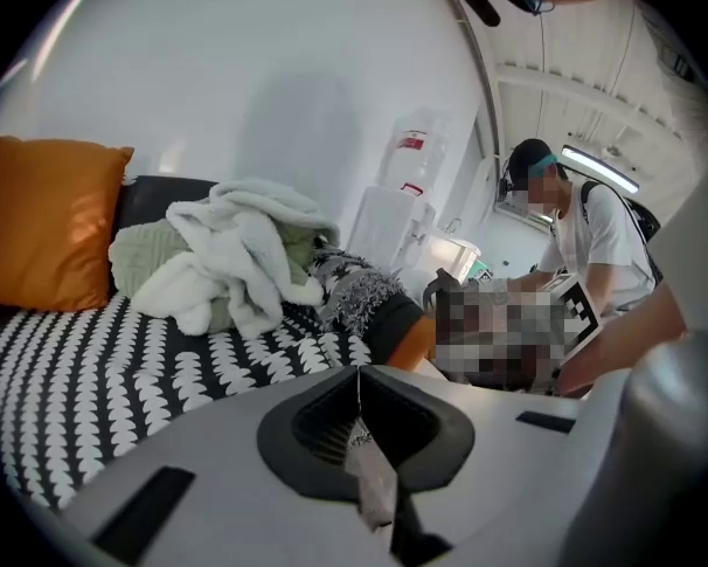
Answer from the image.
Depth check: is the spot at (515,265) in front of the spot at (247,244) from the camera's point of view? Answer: no
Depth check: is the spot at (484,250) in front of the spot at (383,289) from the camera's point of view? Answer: no
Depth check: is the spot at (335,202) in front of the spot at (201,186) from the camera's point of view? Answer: no
